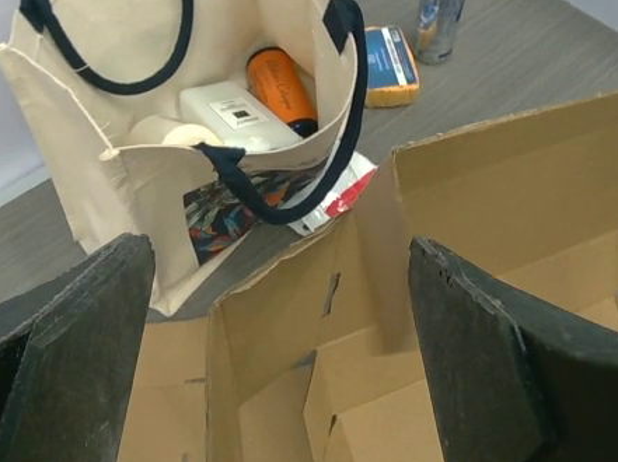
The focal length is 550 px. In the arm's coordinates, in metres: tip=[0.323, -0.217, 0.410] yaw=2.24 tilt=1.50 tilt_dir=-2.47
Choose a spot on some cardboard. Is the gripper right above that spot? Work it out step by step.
Cardboard: pixel (578, 202)
Spot straight below the gripper: (313, 447)
Gap right in the picture ~ 0.159 m
Gap up in the picture ~ 0.098 m
Picture right, in the arm's axes = (cos(yaw), sin(yaw)) = (cos(2.24), sin(2.24)) = (-0.620, 0.784)
Picture up, in the arm's axes = (-sin(yaw), cos(yaw)) = (-0.784, -0.620)
Move = gap right * picture right + gap up * picture up = 0.159 * (-0.620, 0.784) + 0.098 * (-0.784, -0.620) = (-0.175, 0.064) m
Goal = tip + move = (0.323, -0.217) + (-0.175, 0.064) = (0.148, -0.153) m
Distance to move = sqrt((-0.175)**2 + 0.064**2) = 0.186 m
Lined up (within 0.02 m)? 0.186 >= 0.02, so no
